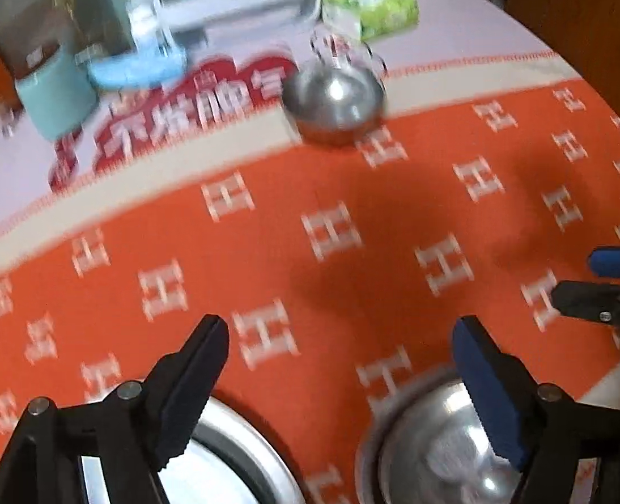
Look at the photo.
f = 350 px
measured depth of the spot at pixel column 168, row 274 (cm) = 32
dist the spot at pixel column 116, row 247 to the spot at pixel column 174, row 341 (cm) = 13
shallower of the spot at pixel column 438, row 14 and the spot at pixel column 112, row 148 = spot at pixel column 112, row 148
Euclidean distance the spot at pixel column 112, row 148 to the spot at pixel column 183, row 214 (cm) = 18
the spot at pixel column 183, row 214 camera depth (cm) = 34
which nearer the spot at pixel column 116, row 247 vs the spot at pixel column 174, row 341 = spot at pixel column 174, row 341
the spot at pixel column 61, row 265 z distance from camera (cm) = 33
